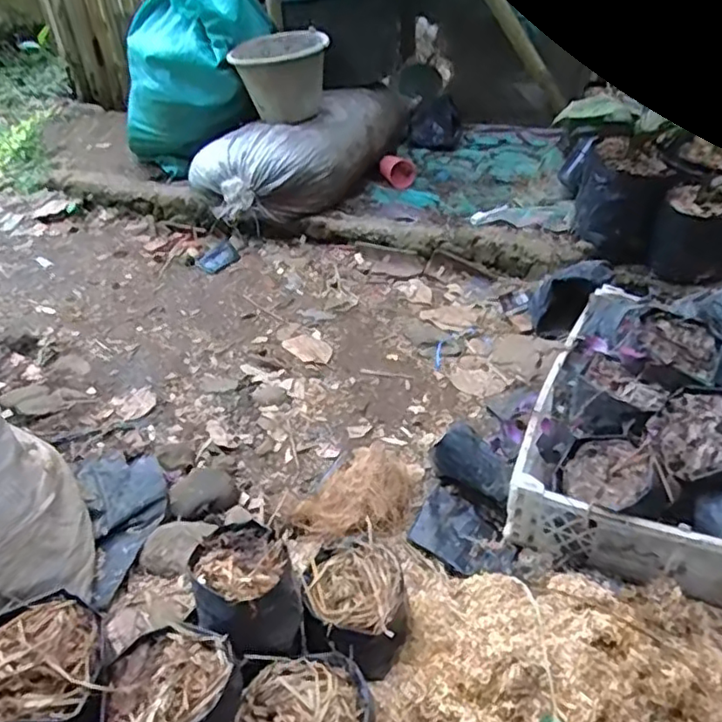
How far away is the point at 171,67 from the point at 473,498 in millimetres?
1304

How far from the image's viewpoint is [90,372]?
1.166 m

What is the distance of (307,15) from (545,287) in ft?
3.156

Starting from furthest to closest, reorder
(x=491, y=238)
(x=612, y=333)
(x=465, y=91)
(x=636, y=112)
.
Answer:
(x=465, y=91), (x=491, y=238), (x=636, y=112), (x=612, y=333)

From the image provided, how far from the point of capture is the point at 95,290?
145.1cm

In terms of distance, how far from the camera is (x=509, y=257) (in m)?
1.390

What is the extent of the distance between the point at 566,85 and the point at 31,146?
5.647 ft

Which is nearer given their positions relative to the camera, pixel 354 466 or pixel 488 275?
pixel 354 466

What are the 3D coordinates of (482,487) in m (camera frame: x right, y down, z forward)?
(0.164, 0.171, 0.840)

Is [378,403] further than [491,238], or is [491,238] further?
[491,238]

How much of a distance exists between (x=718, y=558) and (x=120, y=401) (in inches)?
35.85

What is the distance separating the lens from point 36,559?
69.5 cm

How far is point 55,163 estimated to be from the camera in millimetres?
1946

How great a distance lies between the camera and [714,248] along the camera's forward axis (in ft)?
4.047

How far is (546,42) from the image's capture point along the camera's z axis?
5.719 feet

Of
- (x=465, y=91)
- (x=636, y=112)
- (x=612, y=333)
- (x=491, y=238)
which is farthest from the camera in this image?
(x=465, y=91)

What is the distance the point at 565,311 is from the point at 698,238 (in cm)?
30.4

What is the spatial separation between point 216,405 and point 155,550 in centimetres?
32.4

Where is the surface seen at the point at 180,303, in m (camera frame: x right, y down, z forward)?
(-0.402, -0.127, 1.385)

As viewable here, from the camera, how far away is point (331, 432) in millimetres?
1029

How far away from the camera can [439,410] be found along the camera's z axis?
108.2cm

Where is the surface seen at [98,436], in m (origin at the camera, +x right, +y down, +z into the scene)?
(-0.427, 0.123, 1.013)

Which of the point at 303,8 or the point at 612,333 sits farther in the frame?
the point at 303,8
